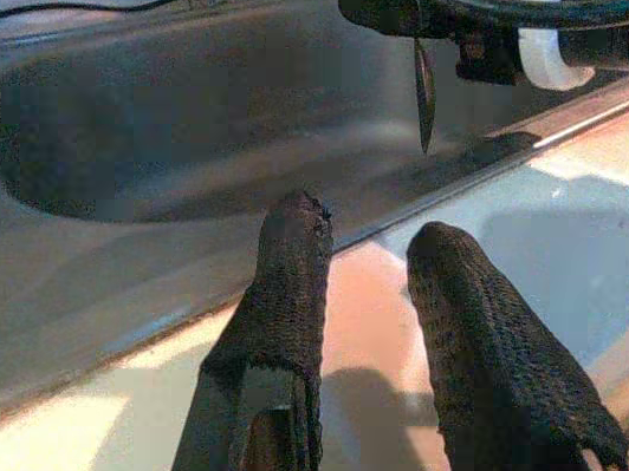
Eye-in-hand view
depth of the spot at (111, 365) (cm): 11.8
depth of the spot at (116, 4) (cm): 47.7
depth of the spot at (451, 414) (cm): 7.5
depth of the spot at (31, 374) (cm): 11.7
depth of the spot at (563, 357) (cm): 6.4
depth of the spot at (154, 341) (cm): 12.4
